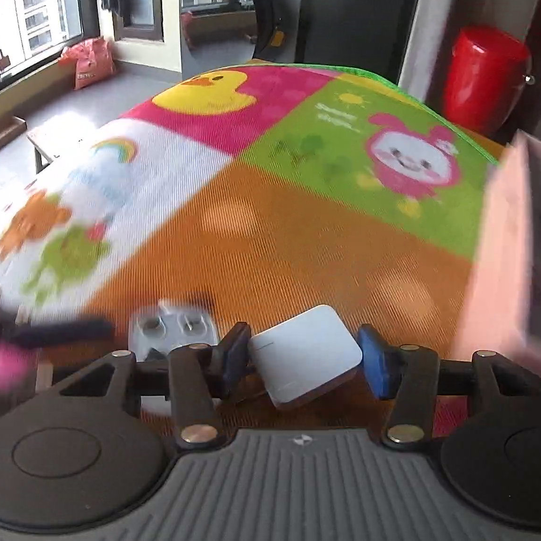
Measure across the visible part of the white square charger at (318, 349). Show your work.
Actual size ~ 3.7 cm
Edge pixels: (261, 378), (351, 334)
Size in pixels = sqrt((351 - 261)**2 + (378 - 334)**2) = 100 px
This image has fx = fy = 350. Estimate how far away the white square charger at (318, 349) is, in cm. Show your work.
Depth = focal length * actual size / size in pixels = 350 * 3.7 / 100 = 12.9 cm
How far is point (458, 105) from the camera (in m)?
0.980
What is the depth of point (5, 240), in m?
0.184
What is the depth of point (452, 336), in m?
0.184
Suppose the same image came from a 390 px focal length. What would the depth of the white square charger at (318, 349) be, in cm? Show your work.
Depth = focal length * actual size / size in pixels = 390 * 3.7 / 100 = 14.4 cm
